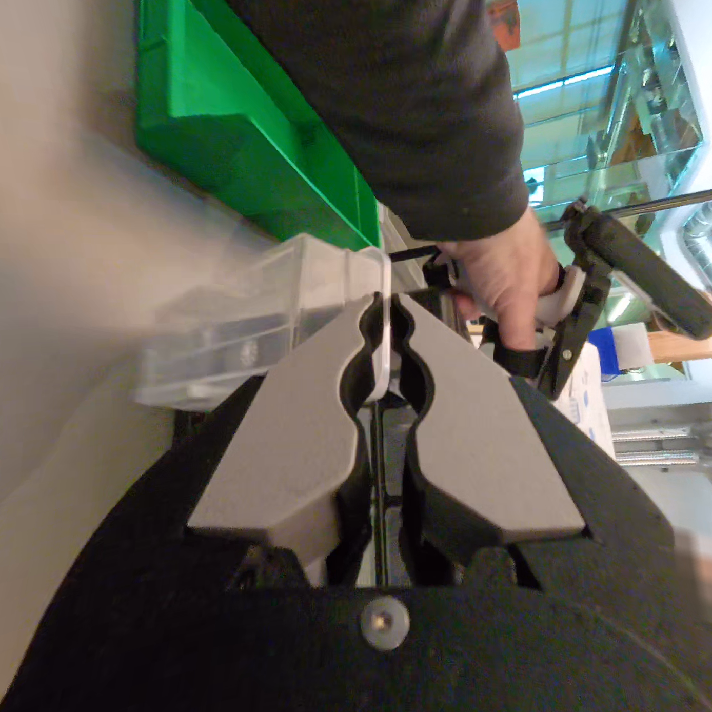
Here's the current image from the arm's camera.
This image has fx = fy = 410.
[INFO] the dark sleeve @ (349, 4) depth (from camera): 0.149 meters.
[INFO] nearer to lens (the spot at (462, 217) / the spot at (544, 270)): The spot at (462, 217).
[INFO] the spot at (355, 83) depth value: 0.180 meters.
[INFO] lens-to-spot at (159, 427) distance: 0.311 meters.
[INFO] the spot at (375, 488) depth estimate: 0.262 meters.
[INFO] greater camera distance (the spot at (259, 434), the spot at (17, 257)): The spot at (17, 257).
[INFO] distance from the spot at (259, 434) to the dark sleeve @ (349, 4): 0.162 meters.
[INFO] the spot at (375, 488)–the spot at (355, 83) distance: 0.220 meters.
